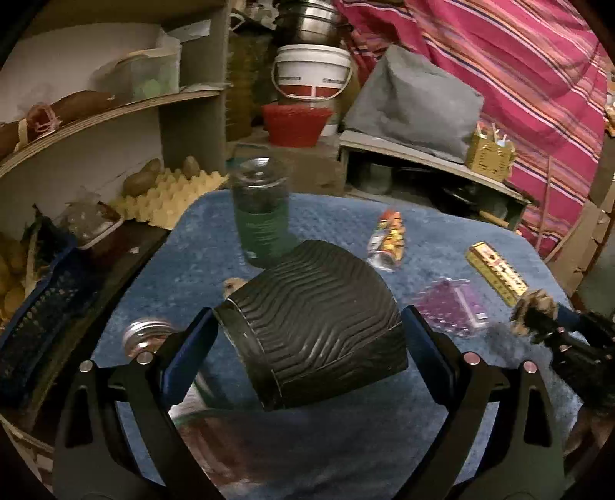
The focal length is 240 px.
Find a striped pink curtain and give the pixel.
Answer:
[518, 77]

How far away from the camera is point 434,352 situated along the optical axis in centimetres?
7.3

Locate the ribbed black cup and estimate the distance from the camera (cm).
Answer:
(311,327), 9.6 cm

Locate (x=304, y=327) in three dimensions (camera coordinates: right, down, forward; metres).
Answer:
(-0.001, 0.035, 0.096)

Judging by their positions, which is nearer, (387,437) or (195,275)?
(387,437)

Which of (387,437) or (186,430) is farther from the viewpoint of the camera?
(387,437)

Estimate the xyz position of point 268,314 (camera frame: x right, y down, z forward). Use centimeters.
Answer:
(-1.7, 3.0, 9.8)

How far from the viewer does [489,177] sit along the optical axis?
25.23 inches

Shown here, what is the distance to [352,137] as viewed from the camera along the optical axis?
75.2 centimetres

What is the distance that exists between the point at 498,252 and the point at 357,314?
410mm

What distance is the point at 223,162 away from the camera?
0.662m

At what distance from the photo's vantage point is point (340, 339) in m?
0.095

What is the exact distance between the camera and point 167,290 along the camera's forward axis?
23.4 centimetres

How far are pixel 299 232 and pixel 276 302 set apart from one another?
23.8 cm

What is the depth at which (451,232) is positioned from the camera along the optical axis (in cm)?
36.8

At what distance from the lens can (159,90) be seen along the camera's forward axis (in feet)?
1.245

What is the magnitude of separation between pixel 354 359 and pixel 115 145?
76.3cm

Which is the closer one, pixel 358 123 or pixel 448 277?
pixel 448 277

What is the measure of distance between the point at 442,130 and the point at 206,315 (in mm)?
859
